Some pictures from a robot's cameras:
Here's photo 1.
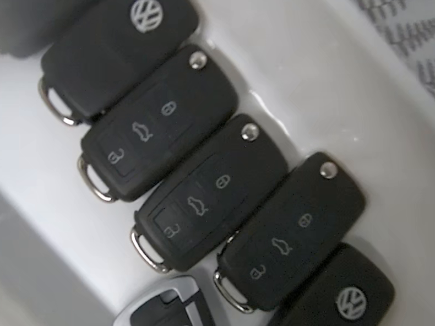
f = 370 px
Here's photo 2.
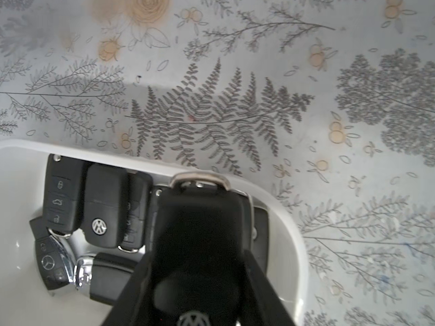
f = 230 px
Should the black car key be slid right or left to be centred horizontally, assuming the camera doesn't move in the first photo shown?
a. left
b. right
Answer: a. left
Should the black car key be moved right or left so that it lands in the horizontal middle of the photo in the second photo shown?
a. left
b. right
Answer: b. right
